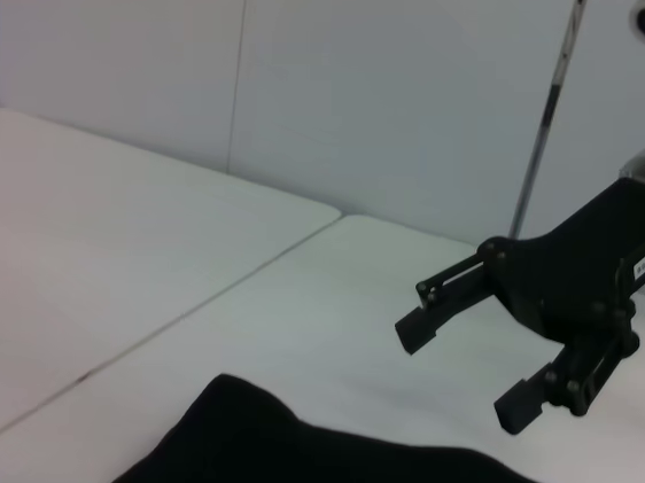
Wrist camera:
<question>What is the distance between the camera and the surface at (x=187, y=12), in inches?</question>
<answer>35.6 inches</answer>
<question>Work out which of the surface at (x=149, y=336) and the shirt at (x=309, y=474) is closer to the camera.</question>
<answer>the shirt at (x=309, y=474)</answer>
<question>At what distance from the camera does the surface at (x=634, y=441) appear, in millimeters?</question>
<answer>505 millimeters</answer>
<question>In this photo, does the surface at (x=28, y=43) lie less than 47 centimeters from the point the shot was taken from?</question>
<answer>no</answer>
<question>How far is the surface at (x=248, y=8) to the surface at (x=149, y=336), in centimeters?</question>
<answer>50.1 centimeters</answer>
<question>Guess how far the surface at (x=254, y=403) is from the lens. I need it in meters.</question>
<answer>0.462 meters</answer>
